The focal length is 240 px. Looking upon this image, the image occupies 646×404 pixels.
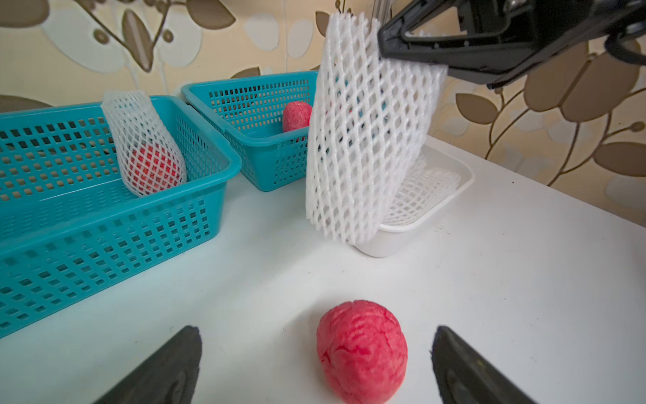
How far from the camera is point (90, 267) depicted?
210 mm

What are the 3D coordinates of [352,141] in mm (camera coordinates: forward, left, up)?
(181, -22, 43)

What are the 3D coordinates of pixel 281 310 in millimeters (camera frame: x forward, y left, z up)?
(246, 44, -106)

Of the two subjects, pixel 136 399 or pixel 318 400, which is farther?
pixel 318 400

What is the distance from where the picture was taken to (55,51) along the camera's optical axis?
306 millimetres

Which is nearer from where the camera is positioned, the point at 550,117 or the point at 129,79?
the point at 129,79

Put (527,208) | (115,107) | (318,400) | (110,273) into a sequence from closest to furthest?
(318,400), (110,273), (115,107), (527,208)

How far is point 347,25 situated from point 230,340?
26.2cm

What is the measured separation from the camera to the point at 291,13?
50.0 centimetres

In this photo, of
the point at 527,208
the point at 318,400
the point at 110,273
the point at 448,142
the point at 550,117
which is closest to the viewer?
the point at 318,400

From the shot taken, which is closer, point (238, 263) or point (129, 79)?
point (238, 263)

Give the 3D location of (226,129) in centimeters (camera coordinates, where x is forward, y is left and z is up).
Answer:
(31.0, 12.8, 9.0)

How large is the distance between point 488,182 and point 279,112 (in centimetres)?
47.3

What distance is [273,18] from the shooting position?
482 mm

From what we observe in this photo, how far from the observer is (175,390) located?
0.079 m

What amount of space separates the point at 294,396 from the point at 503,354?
210 mm

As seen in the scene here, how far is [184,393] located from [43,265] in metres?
0.195

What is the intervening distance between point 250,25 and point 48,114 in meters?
0.347

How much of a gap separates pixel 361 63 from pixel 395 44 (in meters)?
0.023

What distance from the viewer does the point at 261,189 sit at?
37.7 centimetres

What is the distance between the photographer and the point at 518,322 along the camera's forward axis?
268 mm

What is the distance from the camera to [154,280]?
25.4cm

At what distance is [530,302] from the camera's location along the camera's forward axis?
0.951 ft
